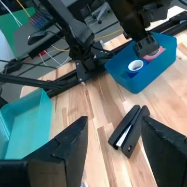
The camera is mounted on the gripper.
[INFO] sideways and up-down gripper shift to the stapler at (129, 129): Right 5 centimetres, then down 15 centimetres.
[INFO] approach-axis distance from the jaw tips to the stapler at (129, 129): 23 centimetres.
